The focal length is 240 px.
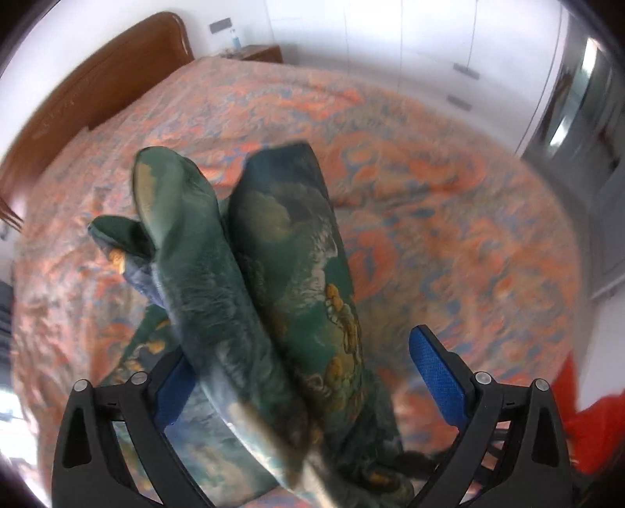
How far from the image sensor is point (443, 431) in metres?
0.21

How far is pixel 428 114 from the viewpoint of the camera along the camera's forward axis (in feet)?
1.51

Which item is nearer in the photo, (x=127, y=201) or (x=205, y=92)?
(x=127, y=201)

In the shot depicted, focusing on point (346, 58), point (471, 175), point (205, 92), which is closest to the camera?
point (471, 175)

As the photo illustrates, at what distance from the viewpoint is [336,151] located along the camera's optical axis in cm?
43.4

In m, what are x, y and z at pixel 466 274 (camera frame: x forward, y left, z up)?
(0.287, -0.214, -0.017)

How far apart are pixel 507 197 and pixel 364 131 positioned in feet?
1.08

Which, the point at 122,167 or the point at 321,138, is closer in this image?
the point at 321,138

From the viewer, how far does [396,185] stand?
0.38m

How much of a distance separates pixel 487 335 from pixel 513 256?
155 mm

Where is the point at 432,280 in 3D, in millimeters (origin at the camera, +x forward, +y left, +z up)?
(294, -159, -24)

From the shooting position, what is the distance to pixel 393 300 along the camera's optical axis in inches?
11.61

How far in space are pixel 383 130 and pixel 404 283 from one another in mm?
347

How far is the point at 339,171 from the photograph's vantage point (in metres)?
0.41

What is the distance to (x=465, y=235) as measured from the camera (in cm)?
32.2

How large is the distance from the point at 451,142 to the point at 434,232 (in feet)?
0.82

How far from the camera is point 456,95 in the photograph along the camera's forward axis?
101.8cm

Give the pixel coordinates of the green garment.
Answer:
(281,281)
